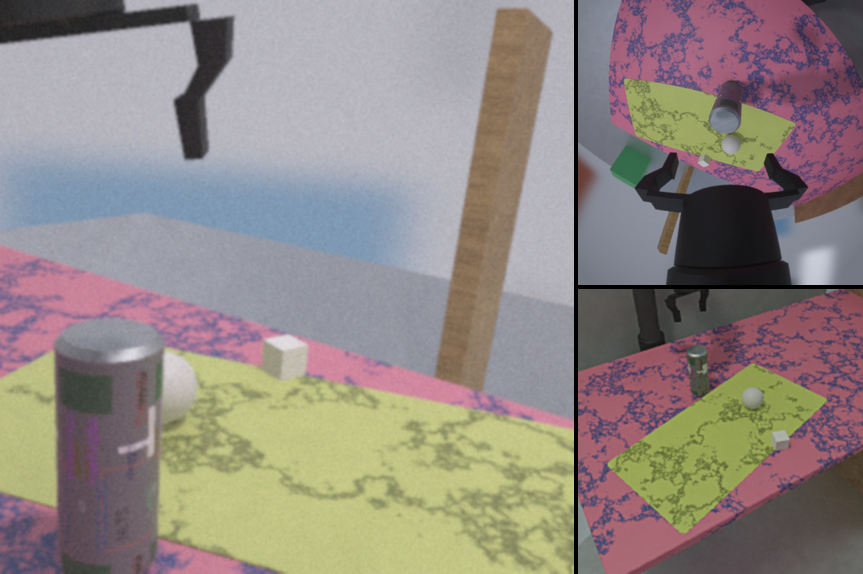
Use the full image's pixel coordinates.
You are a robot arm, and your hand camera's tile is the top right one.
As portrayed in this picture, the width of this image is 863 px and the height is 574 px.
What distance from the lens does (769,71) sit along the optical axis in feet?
0.834

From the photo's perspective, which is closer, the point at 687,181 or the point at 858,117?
the point at 858,117

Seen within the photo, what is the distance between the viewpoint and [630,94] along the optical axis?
0.342 m

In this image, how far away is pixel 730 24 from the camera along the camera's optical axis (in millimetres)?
193

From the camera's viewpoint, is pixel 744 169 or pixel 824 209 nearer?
pixel 744 169

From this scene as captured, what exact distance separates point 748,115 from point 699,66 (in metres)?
0.179

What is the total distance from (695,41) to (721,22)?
0.071 metres

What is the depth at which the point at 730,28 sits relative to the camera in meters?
0.199

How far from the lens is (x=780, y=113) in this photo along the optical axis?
1.067ft

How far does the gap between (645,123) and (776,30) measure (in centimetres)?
48.2

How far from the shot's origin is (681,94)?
328mm

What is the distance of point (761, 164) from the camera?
487mm

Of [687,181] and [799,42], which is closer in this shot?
[799,42]

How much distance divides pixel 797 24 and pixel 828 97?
0.197 meters

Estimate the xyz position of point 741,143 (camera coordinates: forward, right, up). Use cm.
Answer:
(42.6, 6.8, -0.5)

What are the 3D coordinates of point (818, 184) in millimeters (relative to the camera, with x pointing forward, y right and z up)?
(548, 519, -222)

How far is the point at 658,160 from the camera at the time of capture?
7.975ft
